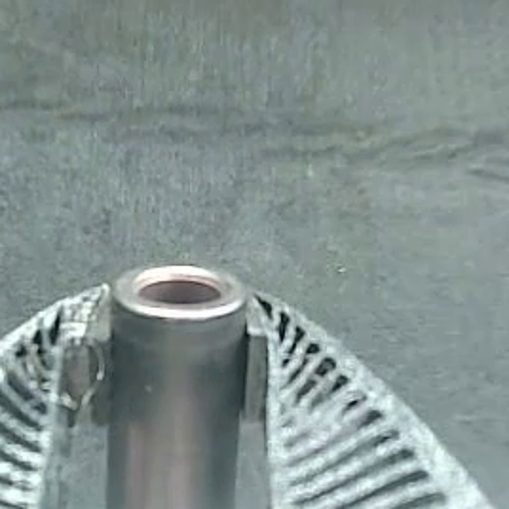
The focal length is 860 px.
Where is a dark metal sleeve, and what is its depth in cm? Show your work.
Location: (169, 399)
Endpoints: (106, 404), (244, 413)
Apparent size = √((244 − 106)² + (413 − 404)²) = 138 px
Physical size ≈ 1.9 cm
Distance from the camera = focal length × physical size / apparent size = 860 × 1.9 / 138 = 11.8 cm
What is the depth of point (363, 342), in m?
0.23
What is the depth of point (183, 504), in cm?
12.1
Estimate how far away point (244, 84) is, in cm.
25.8
